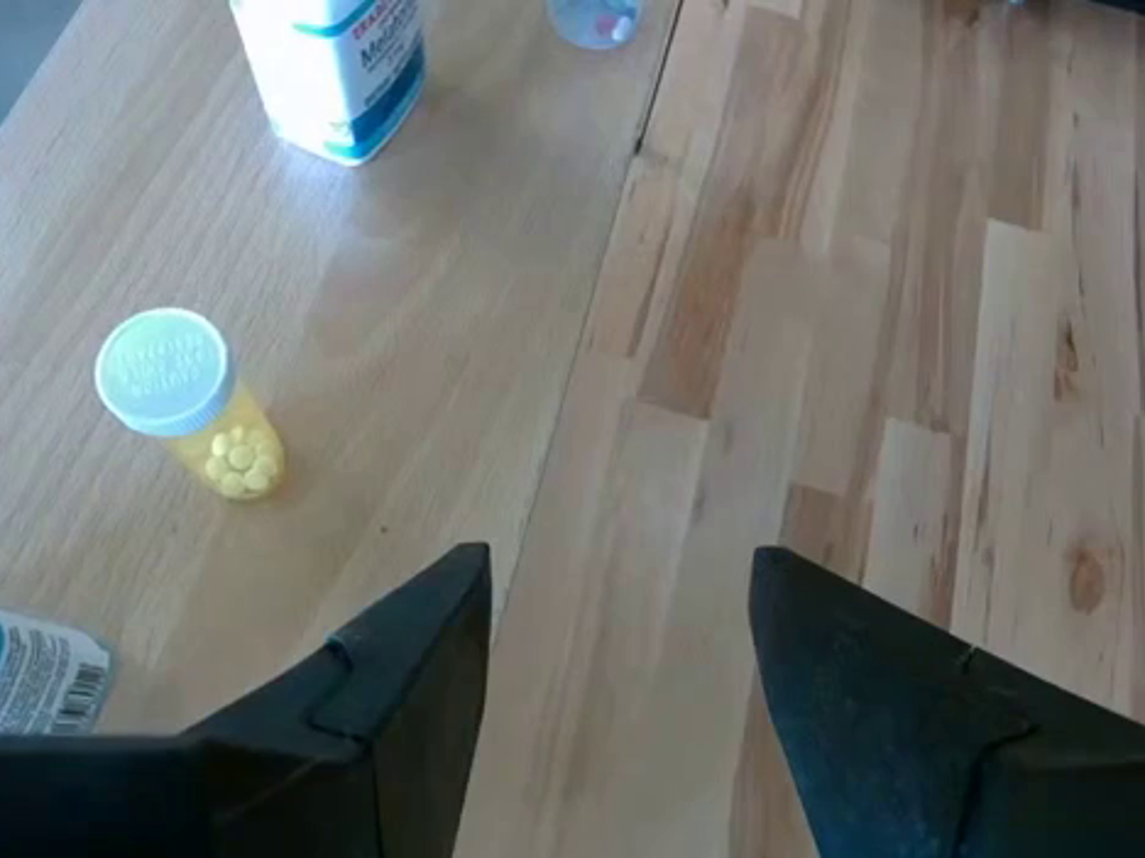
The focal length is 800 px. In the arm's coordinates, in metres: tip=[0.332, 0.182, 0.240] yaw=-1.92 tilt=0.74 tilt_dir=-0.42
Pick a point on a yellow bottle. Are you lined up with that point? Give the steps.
Yellow bottle: at (179, 404)
Where the gripper would land if it went straight down: (551, 710)
Error right in the image ≈ -0.086 m
Error up in the image ≈ 0.045 m
Image right, in the arm's axes = (cos(yaw), sin(yaw)) = (cos(-1.92), sin(-1.92)) = (-0.342, -0.940)
Image up, in the arm's axes = (-sin(yaw), cos(yaw)) = (0.940, -0.342)
Move = error right × image right + error up × image up = -0.086 × (-0.342, -0.940) + 0.045 × (0.940, -0.342) = (0.072, 0.065) m
New position = tip + move = (0.332, 0.182) + (0.072, 0.065) = (0.404, 0.247) m
Distance to move = √(0.072² + 0.065²) = 0.097 m
Lined up (within 0.02 m)? 0.097 ≥ 0.02, so no
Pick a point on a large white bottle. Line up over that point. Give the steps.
Large white bottle: at (341, 62)
Where the gripper would land if it went straight down: (551, 710)
Error right in the image ≈ -0.067 m
Error up in the image ≈ 0.154 m
Image right, in the arm's axes = (cos(yaw), sin(yaw)) = (cos(-1.92), sin(-1.92)) = (-0.342, -0.940)
Image up, in the arm's axes = (-sin(yaw), cos(yaw)) = (0.940, -0.342)
Move = error right × image right + error up × image up = -0.067 × (-0.342, -0.940) + 0.154 × (0.940, -0.342) = (0.168, 0.010) m
New position = tip + move = (0.332, 0.182) + (0.168, 0.010) = (0.500, 0.192) m
Distance to move = √(0.168² + 0.010²) = 0.168 m
Lined up before moving (within 0.02 m)? 0.168 ≥ 0.02, so no
